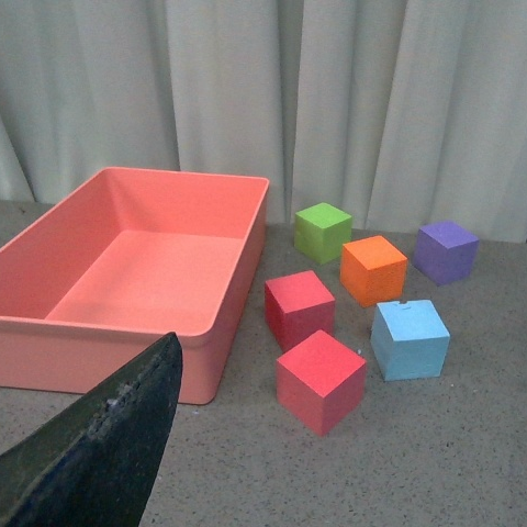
Question: 7 inches wide hole, the block at (320, 376) pass or not
Answer yes or no.
Answer: yes

Question: please estimate depth for the block at (320, 376)
Measure in inches.
Answer: 15.2 inches or so.

